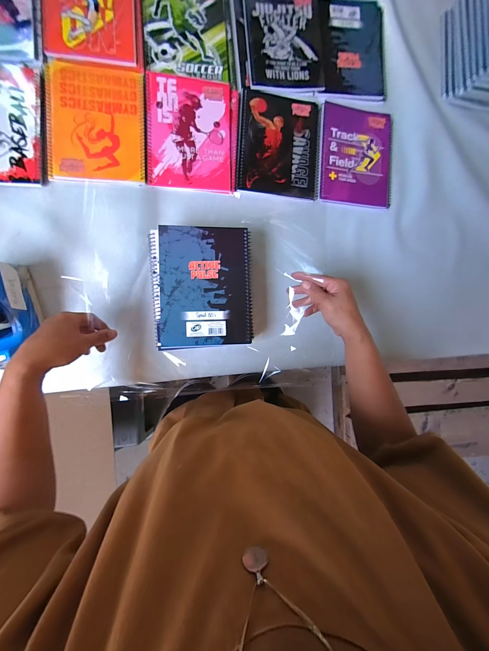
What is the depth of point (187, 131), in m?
0.45
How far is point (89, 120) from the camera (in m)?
0.43
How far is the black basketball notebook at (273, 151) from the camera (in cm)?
48.5
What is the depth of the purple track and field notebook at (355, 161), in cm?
51.0
